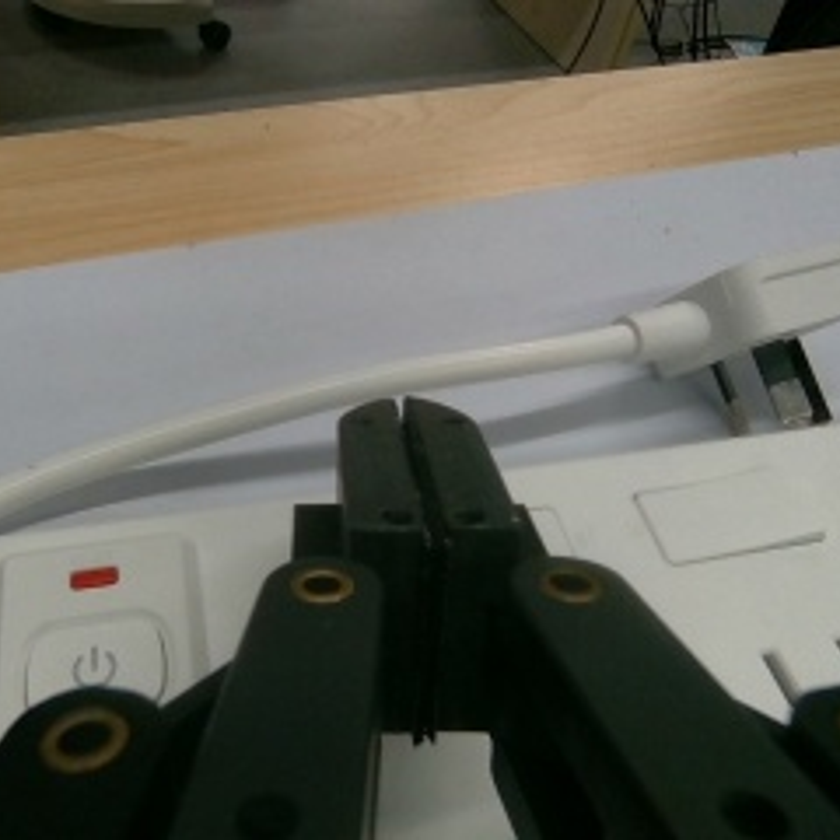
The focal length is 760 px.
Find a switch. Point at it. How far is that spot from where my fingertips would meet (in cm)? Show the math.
Where the fingertips would meet: pixel (387, 470), depth ≈ 11.4 cm
Switch: pixel (92, 656), depth ≈ 10.3 cm
Forward = object depth − fingertip depth = 10.3 − 11.4 = -1.1 cm
Right of the fingertips ≈ -4.1 cm
Down from the fingertips ≈ 2.5 cm
Distance = √(forward² + right² + down²) = √((-1.1)² + (-4.1)² + 2.5²) = 4.9 cm
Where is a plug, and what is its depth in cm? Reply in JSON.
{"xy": [792, 292], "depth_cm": 15.2}
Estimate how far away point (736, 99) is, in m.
0.32
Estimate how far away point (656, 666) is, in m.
0.06
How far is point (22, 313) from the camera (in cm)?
18.1
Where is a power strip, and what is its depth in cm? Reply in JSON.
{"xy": [838, 551], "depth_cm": 12.4}
